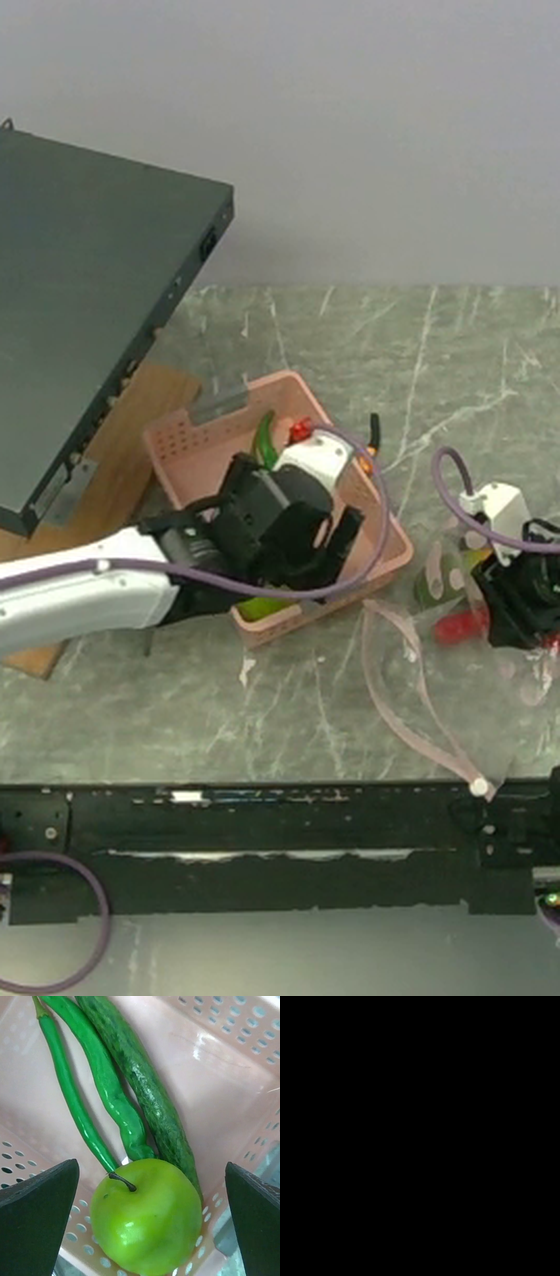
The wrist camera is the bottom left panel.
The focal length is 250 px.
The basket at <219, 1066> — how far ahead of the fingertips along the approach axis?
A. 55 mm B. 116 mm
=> B
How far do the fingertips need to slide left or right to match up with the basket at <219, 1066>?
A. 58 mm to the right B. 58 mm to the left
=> A
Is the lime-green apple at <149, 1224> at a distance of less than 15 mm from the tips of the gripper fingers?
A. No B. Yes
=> A
